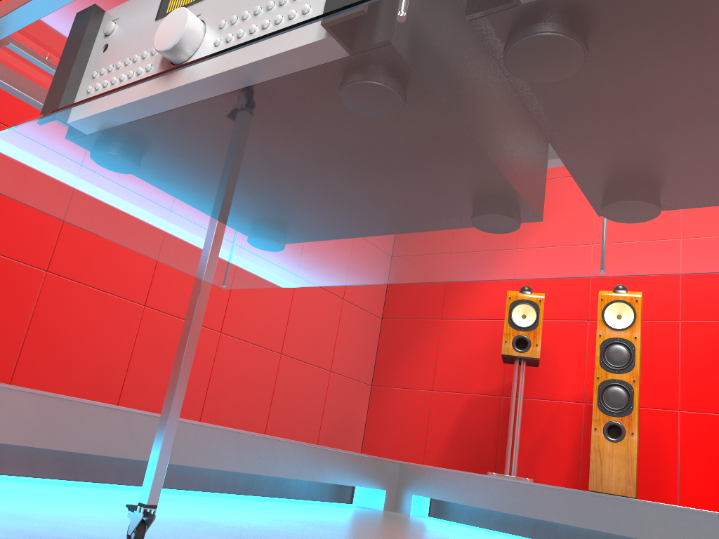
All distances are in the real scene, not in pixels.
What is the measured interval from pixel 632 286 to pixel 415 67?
11.9 feet

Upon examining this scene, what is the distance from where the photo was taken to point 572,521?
272cm

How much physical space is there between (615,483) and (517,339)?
2.83 feet

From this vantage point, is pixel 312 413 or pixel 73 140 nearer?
pixel 73 140

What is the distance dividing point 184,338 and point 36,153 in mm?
548

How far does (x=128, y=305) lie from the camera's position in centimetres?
291

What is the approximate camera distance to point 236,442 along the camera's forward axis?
2359mm

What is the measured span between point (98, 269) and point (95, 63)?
2313 mm

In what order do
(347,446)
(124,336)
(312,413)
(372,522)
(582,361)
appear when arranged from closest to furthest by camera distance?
1. (372,522)
2. (124,336)
3. (582,361)
4. (312,413)
5. (347,446)

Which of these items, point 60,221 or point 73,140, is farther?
point 60,221

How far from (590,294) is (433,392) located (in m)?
1.20

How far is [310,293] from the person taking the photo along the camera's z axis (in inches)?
157

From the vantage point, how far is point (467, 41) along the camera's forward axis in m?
0.41

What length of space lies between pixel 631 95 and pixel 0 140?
0.64 metres

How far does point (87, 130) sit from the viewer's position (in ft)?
2.06

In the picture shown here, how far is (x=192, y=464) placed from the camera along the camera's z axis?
7.16 ft

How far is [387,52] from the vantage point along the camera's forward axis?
43 cm

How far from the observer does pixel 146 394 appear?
117 inches

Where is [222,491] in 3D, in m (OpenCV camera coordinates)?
(-0.56, 0.91, 2.55)

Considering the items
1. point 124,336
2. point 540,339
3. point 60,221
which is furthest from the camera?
point 540,339

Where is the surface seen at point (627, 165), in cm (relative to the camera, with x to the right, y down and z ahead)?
(22, -9, 52)

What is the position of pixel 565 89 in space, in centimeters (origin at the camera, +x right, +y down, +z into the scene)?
(15, -13, 44)

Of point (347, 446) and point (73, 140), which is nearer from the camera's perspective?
point (73, 140)
